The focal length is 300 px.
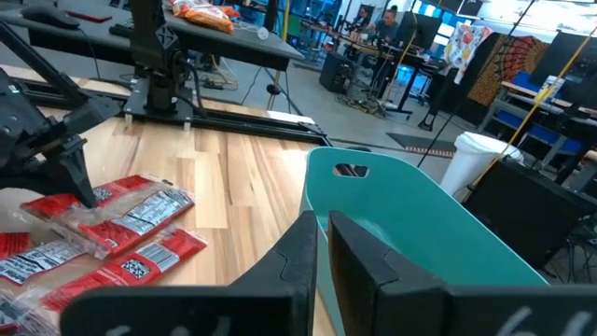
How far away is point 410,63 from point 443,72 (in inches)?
21.22

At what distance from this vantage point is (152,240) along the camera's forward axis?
33.2 cm

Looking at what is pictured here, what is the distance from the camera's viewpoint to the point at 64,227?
297 mm

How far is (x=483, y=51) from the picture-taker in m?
4.441

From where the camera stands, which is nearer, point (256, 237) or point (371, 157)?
point (256, 237)

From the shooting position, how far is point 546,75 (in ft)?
8.379

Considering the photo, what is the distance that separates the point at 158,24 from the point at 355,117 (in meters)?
3.528

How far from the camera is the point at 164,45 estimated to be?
0.517 m

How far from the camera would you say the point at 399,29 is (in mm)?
4136

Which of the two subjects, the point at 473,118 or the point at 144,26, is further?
the point at 473,118

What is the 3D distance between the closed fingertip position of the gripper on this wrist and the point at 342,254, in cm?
2.4

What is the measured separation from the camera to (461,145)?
7.624ft

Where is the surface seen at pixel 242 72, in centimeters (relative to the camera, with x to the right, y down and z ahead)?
(-67.5, -119.9, 373.4)

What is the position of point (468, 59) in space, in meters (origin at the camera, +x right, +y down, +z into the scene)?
(2.471, -1.576, 4.295)

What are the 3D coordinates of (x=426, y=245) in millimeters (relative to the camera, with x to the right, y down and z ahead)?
(178, 105, 411)

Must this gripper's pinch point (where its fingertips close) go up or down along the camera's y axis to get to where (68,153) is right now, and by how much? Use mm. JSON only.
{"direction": "up", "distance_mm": 35}

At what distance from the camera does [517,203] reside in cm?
193.5

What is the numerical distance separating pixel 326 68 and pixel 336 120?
5.208ft

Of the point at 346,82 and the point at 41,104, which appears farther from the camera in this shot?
the point at 346,82

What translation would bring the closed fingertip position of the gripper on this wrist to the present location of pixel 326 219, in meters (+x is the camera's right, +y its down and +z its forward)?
(0.035, 0.059, 0.354)

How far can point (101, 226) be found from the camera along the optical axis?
0.310 metres

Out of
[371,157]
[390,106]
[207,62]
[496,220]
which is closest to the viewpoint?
[371,157]

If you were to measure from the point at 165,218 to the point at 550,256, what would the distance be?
7.867 ft

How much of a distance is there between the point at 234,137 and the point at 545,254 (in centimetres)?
216.4

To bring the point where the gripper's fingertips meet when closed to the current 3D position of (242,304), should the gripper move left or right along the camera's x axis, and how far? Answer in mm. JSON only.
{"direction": "left", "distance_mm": 17}

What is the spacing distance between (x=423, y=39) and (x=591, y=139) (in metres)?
2.585

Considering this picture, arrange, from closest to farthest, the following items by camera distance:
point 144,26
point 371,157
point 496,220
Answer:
point 371,157 < point 144,26 < point 496,220
